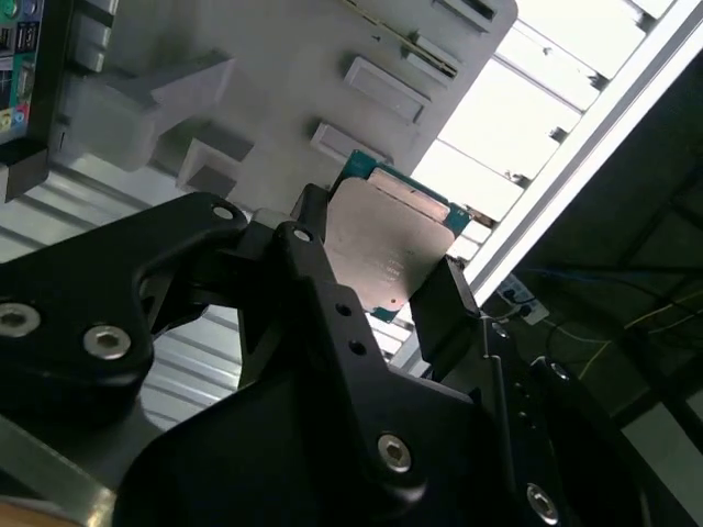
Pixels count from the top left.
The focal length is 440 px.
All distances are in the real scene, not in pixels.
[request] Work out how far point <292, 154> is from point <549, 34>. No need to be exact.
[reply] 19 cm.
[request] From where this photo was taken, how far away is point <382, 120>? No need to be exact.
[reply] 30 cm.
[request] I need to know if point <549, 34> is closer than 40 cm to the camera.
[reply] Yes.
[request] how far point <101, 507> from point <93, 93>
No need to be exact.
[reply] 16 cm.
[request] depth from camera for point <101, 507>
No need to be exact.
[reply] 5 cm.
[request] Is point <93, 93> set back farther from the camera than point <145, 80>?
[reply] No.
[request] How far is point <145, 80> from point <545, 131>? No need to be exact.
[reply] 26 cm.
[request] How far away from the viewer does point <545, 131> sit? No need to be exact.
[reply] 31 cm.
